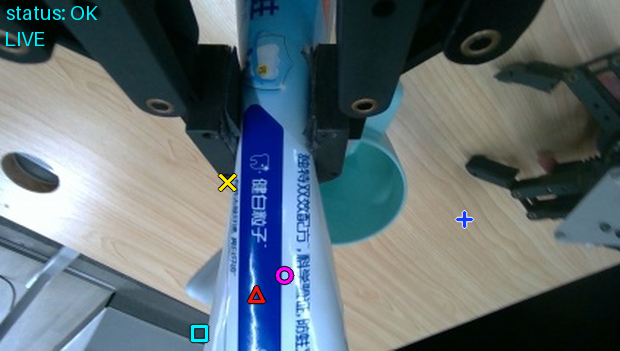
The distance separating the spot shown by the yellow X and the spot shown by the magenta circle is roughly 26 cm.
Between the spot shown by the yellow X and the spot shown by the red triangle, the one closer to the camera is the spot shown by the red triangle.
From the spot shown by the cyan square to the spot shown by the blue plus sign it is 161 cm.
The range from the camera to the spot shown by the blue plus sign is 35 cm.
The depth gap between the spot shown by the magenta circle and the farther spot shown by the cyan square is 151 cm.
